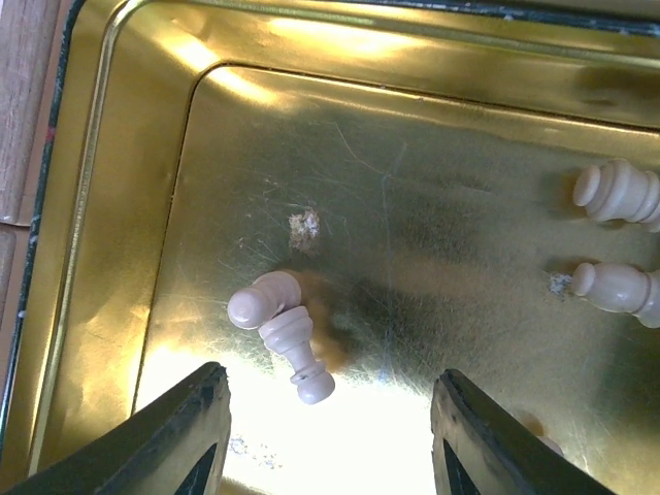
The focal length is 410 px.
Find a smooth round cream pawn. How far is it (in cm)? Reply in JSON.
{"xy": [615, 288], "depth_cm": 9.8}
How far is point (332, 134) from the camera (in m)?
0.127
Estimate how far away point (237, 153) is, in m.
0.134
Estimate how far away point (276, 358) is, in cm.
13.4
